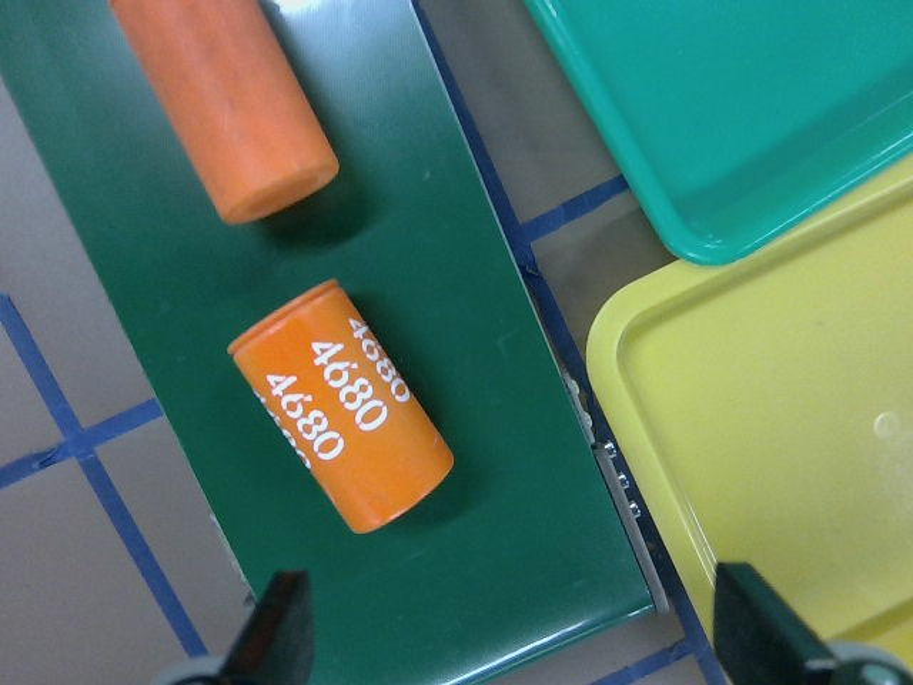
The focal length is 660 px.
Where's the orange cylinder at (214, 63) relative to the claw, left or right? left
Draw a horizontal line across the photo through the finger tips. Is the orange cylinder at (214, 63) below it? no
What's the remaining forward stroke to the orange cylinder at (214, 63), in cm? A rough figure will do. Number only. 8
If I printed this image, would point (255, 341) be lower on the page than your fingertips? no
